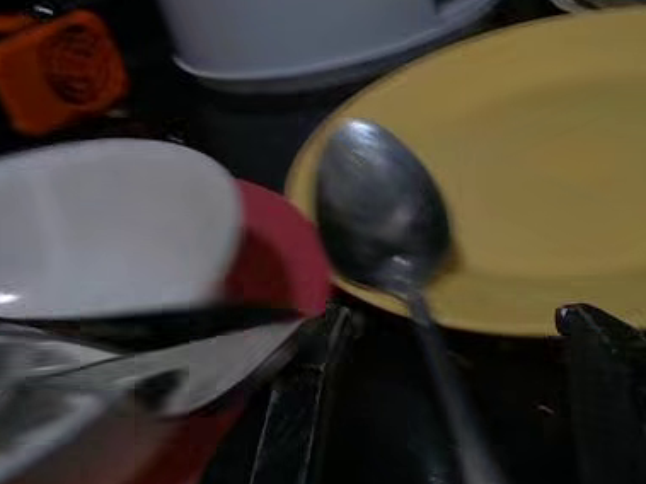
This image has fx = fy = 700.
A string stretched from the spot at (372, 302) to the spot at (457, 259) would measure 4.0 cm.
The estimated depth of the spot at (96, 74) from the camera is 47.5 cm.
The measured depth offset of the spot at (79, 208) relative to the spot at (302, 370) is 15.4 cm.
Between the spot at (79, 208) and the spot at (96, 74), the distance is 26.1 cm.
